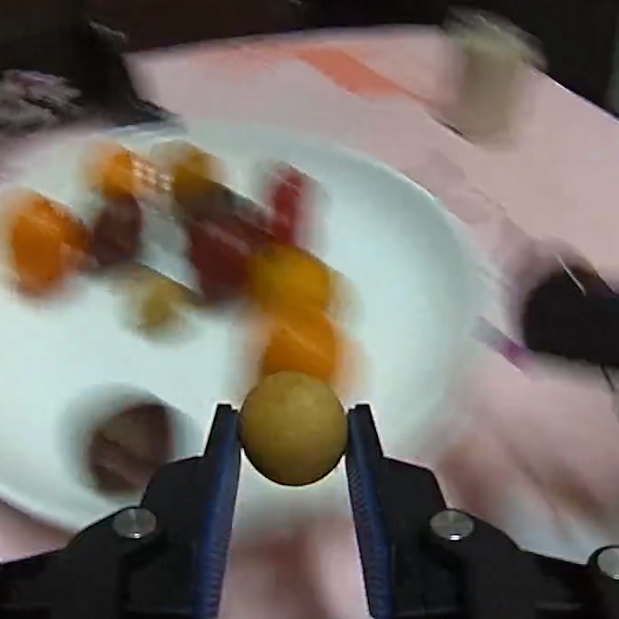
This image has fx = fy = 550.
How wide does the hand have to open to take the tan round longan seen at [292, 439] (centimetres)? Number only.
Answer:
2.3
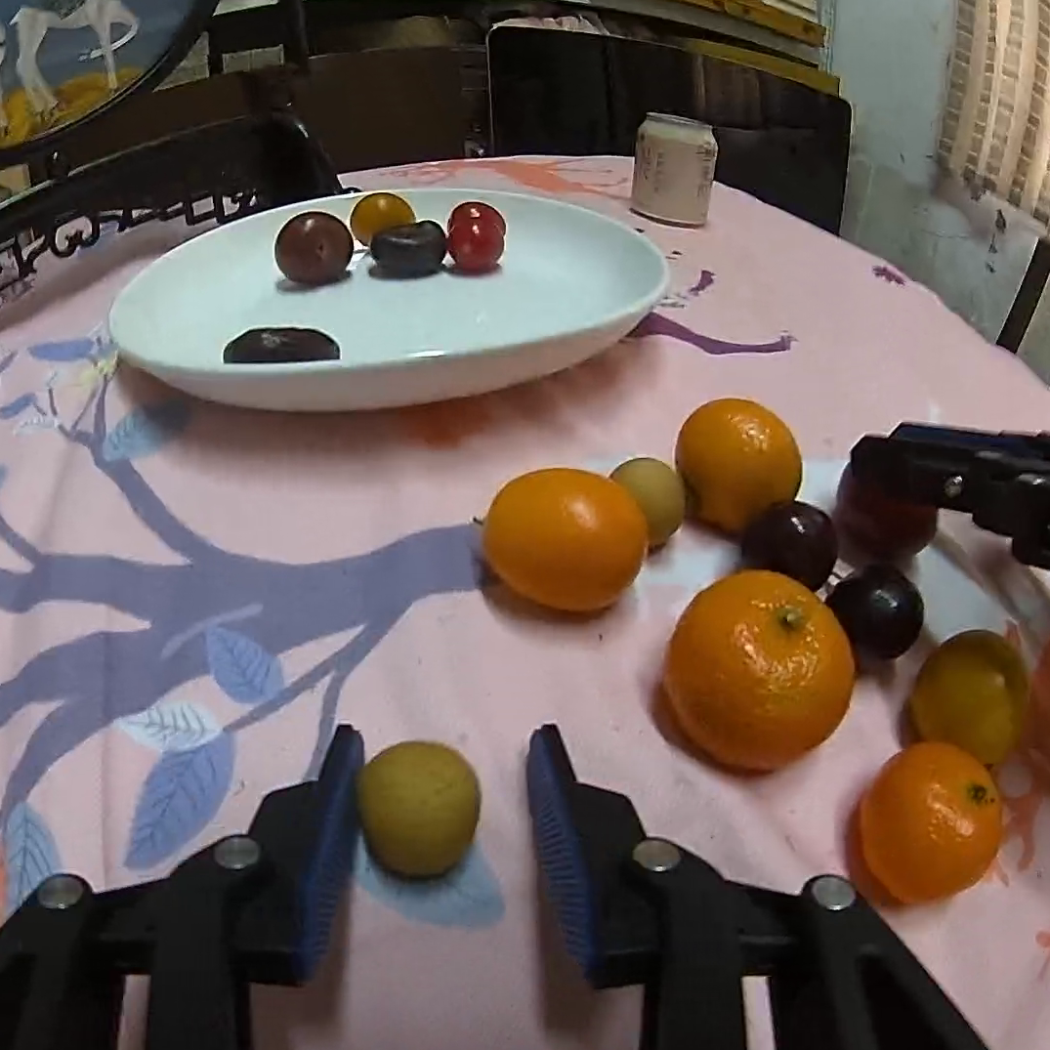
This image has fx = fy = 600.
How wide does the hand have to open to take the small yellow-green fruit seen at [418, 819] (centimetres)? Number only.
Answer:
2.3
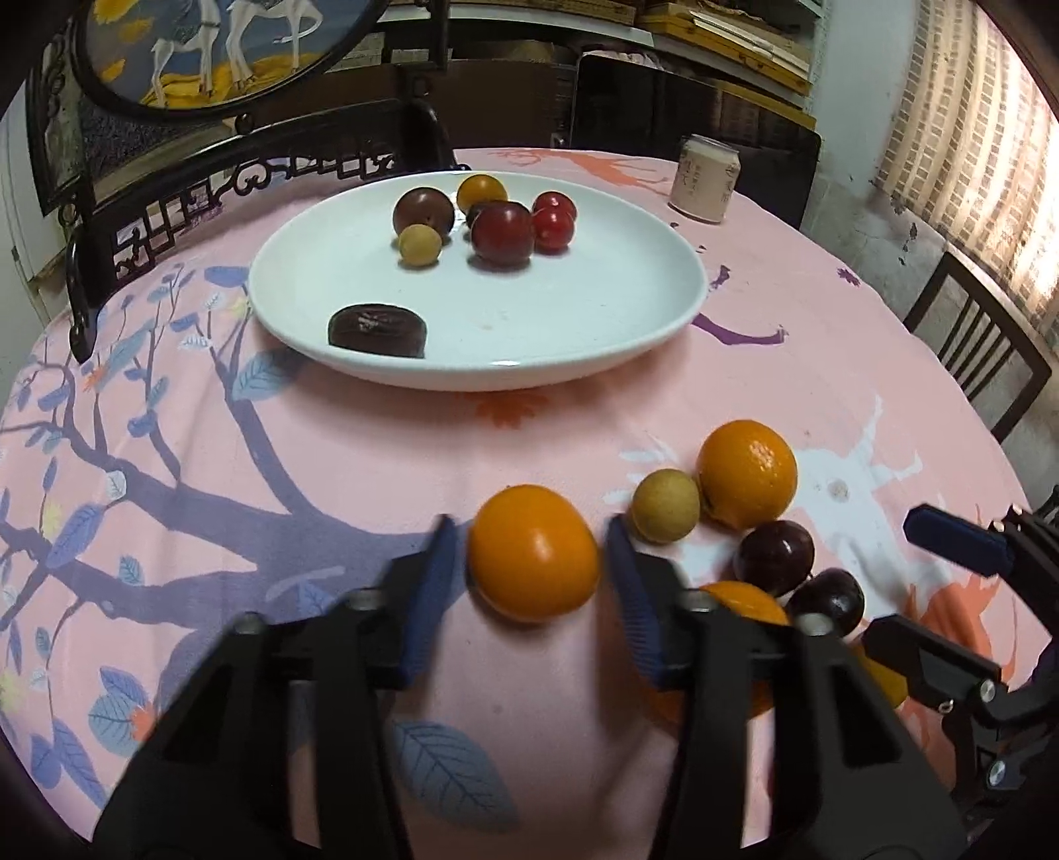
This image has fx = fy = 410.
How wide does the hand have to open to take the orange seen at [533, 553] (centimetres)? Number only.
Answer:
3.5
